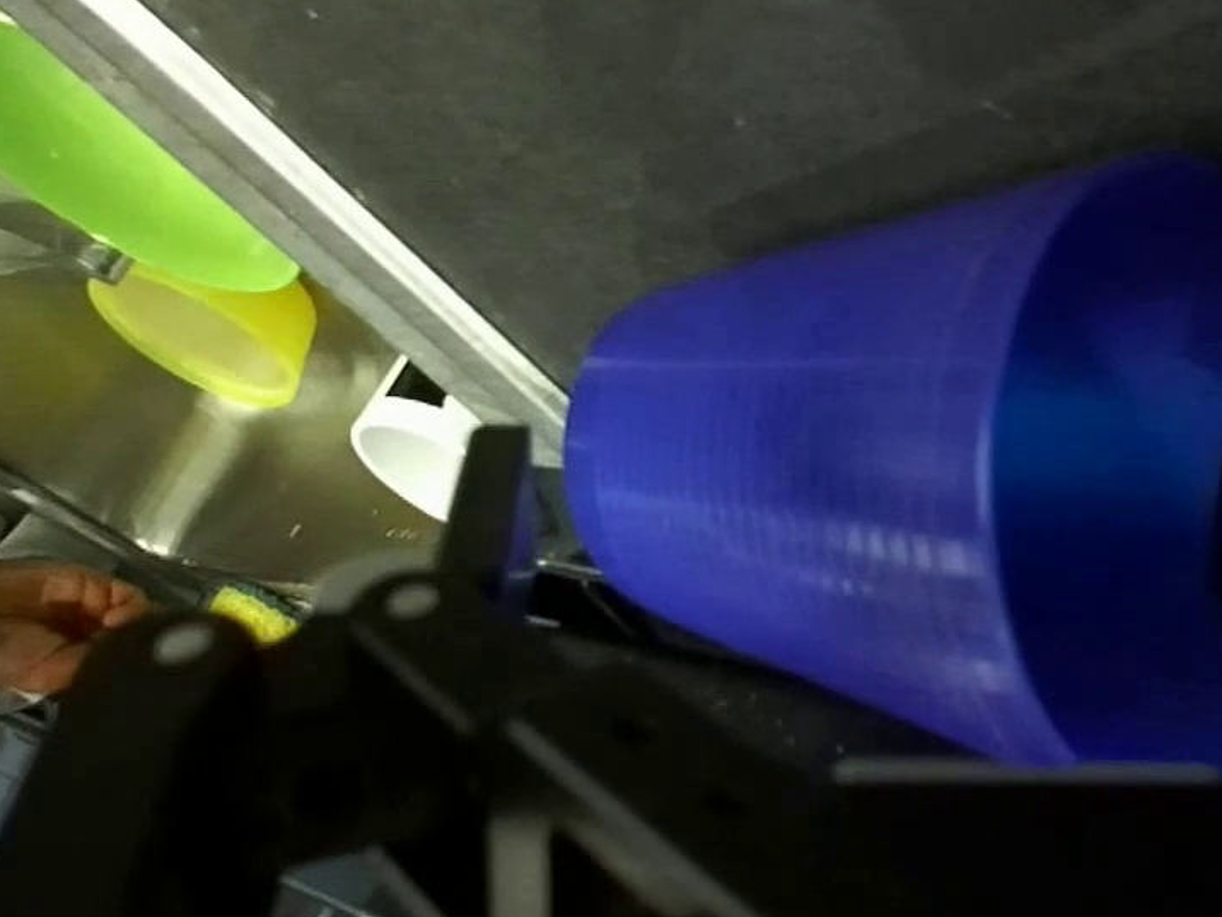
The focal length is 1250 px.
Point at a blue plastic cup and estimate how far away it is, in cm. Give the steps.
Position in the image: (907, 419)
Edge pixels: (937, 734), (964, 203)
Span in pixels = sqrt((964 - 937)^2 + (734 - 203)^2) = 532 px
Physical span: about 6.6 cm
Depth = focal length * physical span / span in pixels = 1250 * 6.6 / 532 = 15.5 cm
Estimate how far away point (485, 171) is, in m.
0.242
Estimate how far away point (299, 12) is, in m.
0.222
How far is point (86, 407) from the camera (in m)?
0.736
